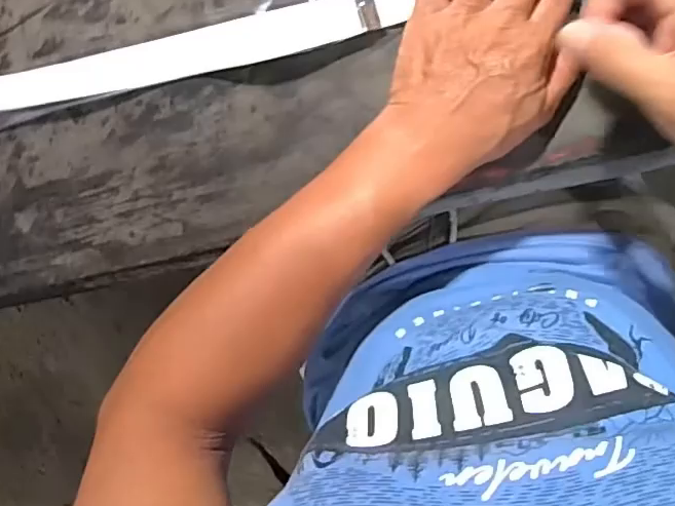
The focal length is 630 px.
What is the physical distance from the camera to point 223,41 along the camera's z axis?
15.46 inches

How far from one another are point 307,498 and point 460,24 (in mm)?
253

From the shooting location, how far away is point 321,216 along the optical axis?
33.3cm

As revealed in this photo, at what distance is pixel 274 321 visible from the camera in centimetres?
32.7

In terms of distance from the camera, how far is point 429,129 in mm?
332

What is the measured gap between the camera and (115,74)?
0.408m

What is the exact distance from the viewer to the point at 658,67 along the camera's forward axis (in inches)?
9.12

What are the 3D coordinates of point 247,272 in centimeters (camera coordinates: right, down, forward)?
(-4.7, 1.1, 32.7)

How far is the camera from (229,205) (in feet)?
1.370

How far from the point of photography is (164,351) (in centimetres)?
31.9

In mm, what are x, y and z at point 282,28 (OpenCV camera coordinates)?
(-37, -141, 383)

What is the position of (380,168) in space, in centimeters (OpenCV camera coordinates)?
(2.3, -4.5, 33.4)

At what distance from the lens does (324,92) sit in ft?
1.305
